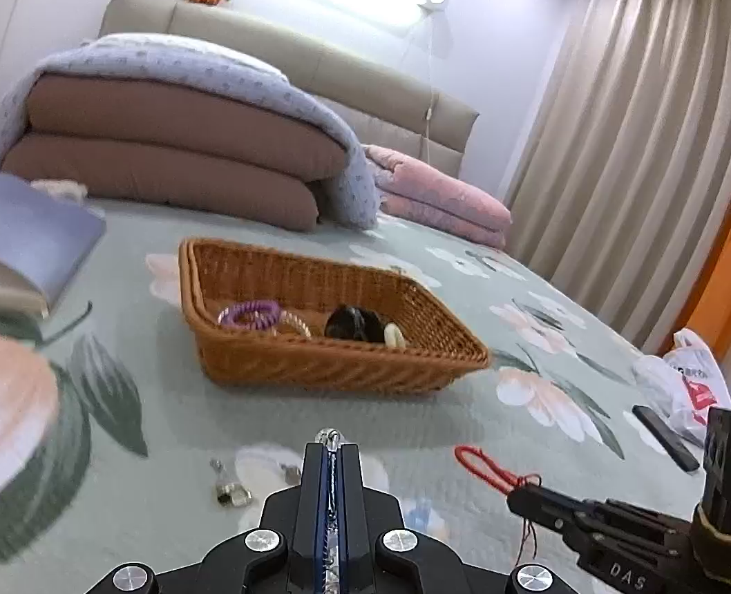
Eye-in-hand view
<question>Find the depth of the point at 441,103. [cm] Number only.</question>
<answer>203.7</answer>
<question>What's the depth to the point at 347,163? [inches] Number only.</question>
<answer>33.9</answer>
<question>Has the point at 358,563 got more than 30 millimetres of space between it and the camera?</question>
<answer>Yes</answer>
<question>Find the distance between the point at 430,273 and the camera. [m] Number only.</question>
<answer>0.906</answer>
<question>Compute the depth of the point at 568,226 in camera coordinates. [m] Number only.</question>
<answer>2.075</answer>
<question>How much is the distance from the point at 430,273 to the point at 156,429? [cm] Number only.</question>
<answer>72.9</answer>
